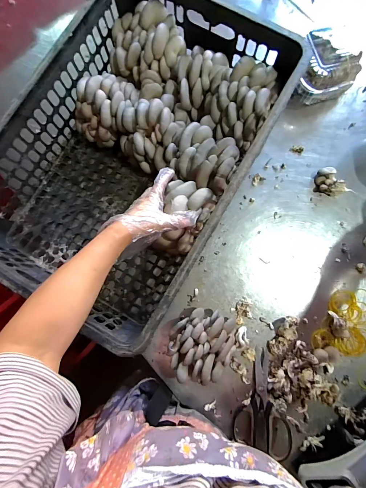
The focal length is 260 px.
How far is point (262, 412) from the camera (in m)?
0.493
